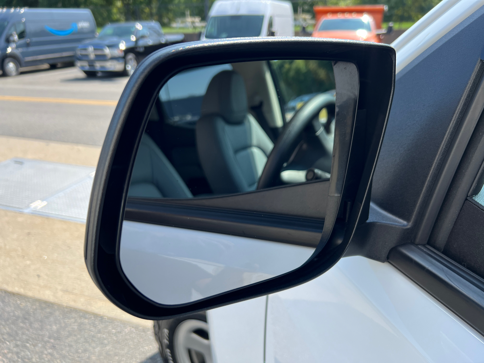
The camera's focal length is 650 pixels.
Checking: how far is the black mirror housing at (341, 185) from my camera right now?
47.7 cm
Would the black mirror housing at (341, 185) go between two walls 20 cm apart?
No
